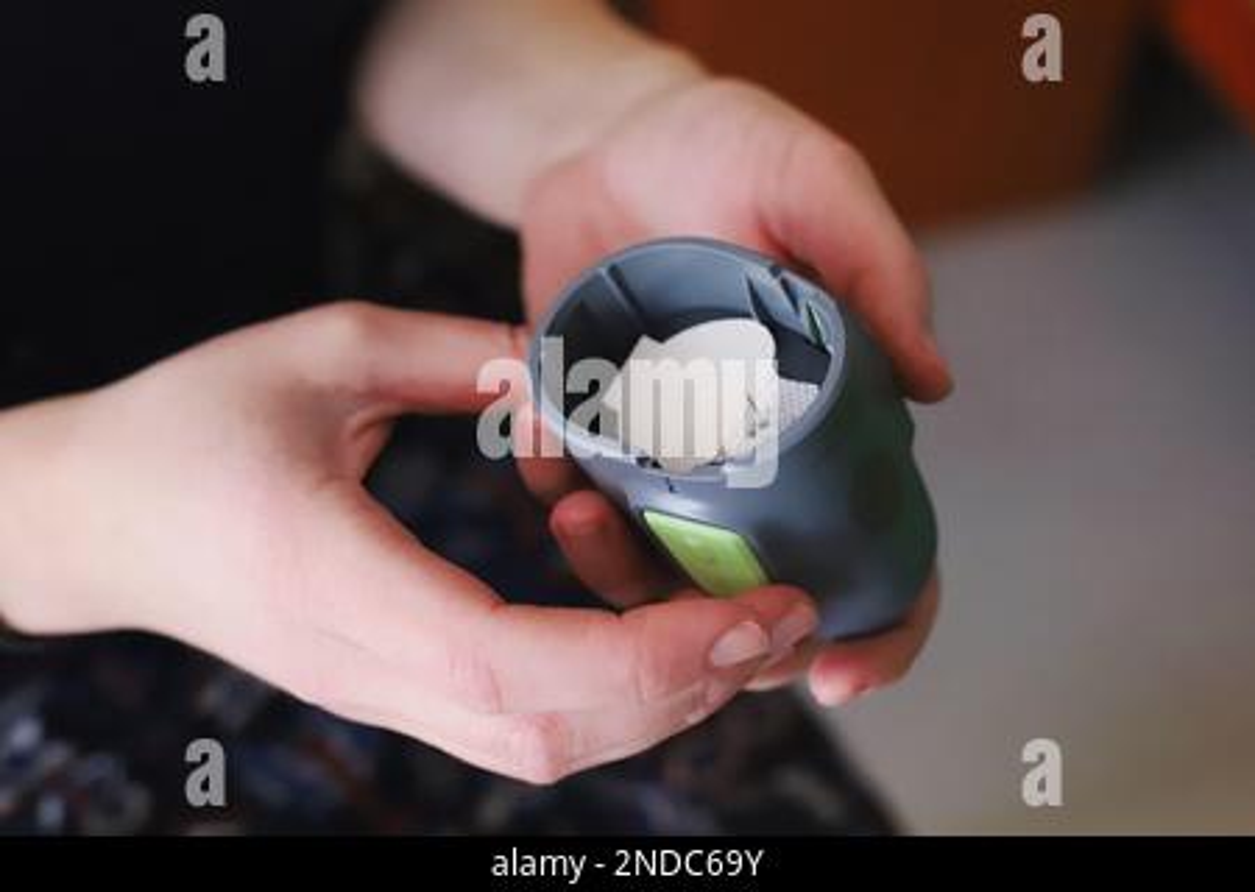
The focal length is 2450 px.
The z-distance from the camera to the plastic device @ (818, 458) is 0.424 m.
The distance between the lens and the gray rim of device @ (701, 263) is 0.451 m.
From the lens, the green button is about 0.439 m away.
